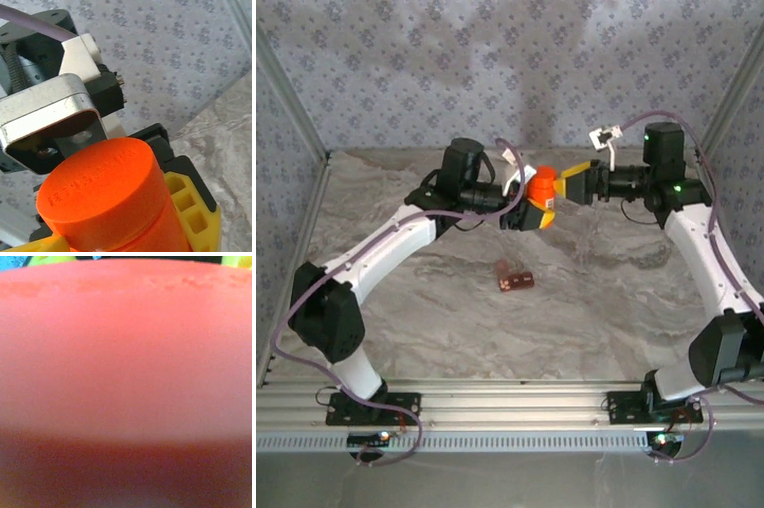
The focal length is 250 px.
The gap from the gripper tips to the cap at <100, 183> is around 1.3 inches.
